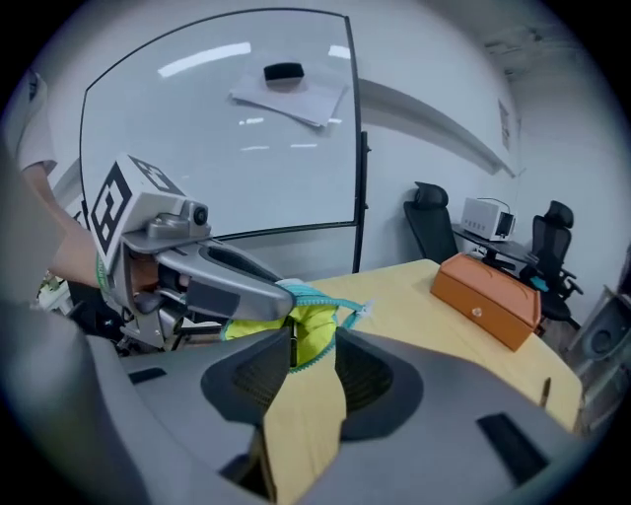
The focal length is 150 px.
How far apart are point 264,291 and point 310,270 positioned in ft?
2.775

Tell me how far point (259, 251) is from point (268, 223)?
15.64 inches

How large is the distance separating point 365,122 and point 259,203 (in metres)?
0.729

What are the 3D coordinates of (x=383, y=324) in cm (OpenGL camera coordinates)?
(12.9, -13.0, -25.5)

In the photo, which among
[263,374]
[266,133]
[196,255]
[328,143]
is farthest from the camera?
[328,143]

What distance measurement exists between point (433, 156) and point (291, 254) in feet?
3.907

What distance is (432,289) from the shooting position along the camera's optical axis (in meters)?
0.304

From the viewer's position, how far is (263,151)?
37.0cm

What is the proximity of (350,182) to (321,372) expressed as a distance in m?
0.517

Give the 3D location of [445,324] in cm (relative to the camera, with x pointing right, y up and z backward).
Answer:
(25.5, -13.6, -22.3)

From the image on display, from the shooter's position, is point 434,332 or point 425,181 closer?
point 434,332

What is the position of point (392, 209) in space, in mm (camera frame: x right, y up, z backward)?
(497, 297, -871)

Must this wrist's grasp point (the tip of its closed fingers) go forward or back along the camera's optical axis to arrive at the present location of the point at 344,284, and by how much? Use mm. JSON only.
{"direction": "forward", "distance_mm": 274}

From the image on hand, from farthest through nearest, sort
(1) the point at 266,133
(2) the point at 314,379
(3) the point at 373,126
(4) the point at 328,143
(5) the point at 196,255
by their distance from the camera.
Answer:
(3) the point at 373,126 → (4) the point at 328,143 → (1) the point at 266,133 → (2) the point at 314,379 → (5) the point at 196,255

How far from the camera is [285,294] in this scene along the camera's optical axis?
4.35 inches

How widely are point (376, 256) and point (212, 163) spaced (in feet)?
3.333

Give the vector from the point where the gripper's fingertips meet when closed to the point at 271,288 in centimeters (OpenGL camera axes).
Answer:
(-2.6, 2.9, -0.1)

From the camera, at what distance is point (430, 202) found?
2.508 ft

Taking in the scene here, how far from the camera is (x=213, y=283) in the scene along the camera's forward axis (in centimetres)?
8.5

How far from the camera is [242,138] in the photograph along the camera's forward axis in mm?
337

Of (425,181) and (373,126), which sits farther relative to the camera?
(425,181)

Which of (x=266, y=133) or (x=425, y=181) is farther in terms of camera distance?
(x=425, y=181)

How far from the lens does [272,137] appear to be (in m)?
0.357

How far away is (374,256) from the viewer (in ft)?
3.261

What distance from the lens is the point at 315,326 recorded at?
0.123 m

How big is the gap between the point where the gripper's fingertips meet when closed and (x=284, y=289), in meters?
0.033

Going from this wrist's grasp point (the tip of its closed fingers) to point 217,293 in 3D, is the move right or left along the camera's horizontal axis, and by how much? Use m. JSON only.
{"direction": "left", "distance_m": 0.058}
